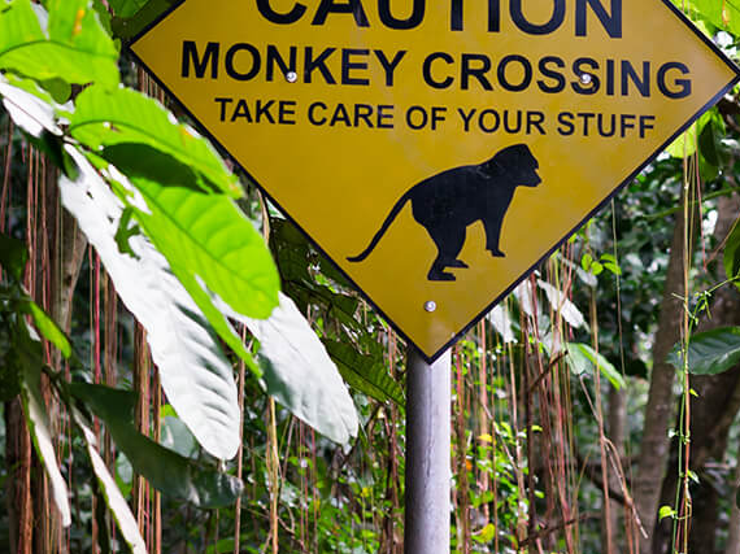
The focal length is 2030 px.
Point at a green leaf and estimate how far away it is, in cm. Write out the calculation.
Pixel: (161, 318)
Opposite edges: (81, 174), (238, 450)
Size in the image = √((238 - 81)² + (450 - 174)²) = 318 px
Real size ≈ 27.0 cm
Depth = focal length × real size / size in the image = 2030 × 27.0 / 318 = 172.4 cm
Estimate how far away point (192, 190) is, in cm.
174.4
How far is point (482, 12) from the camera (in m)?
2.464
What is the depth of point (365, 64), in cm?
244.3
